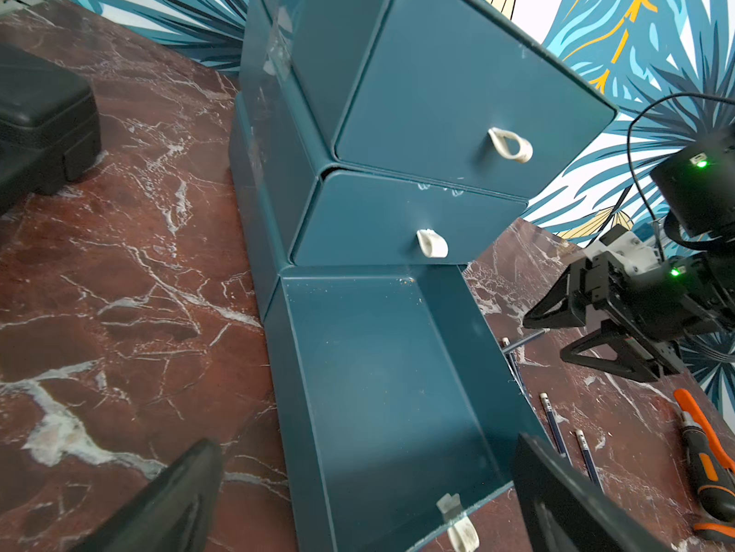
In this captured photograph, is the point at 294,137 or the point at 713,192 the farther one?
the point at 713,192

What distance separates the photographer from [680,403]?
1.574 feet

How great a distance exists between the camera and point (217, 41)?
0.449 m

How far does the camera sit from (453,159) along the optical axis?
0.177 metres

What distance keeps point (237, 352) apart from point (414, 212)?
0.523 ft

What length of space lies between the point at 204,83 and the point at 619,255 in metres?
0.542

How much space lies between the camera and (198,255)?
0.856 feet

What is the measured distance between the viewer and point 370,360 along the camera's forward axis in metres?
0.271

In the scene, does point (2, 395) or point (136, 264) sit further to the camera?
point (136, 264)

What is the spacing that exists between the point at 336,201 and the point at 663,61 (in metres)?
0.657

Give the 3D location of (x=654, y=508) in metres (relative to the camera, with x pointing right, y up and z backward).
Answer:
(0.313, -0.236, -0.335)

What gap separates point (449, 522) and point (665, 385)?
1.908 ft

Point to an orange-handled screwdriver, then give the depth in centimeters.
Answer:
[709,477], 37.2 centimeters

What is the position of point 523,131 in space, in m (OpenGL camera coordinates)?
(0.091, 0.079, -0.180)

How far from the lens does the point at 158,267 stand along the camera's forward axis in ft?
0.786

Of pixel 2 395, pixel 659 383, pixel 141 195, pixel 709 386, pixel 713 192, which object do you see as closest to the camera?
pixel 2 395

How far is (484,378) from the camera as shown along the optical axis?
0.282 meters

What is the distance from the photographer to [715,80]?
516mm
